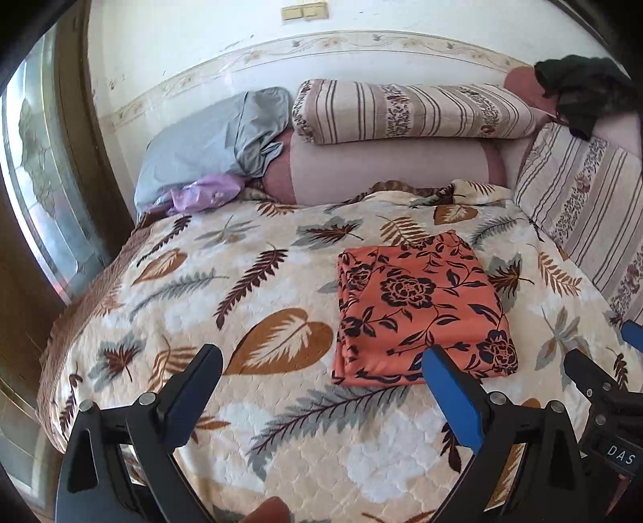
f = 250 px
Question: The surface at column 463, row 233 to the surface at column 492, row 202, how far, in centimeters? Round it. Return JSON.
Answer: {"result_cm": 25}

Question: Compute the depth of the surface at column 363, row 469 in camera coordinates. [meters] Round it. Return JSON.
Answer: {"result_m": 0.20}

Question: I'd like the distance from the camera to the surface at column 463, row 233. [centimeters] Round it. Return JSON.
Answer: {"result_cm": 51}

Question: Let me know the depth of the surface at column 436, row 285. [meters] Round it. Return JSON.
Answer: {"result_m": 0.32}

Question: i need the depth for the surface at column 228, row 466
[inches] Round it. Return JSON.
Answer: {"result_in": 8}

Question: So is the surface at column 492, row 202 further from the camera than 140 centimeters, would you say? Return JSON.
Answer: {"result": false}

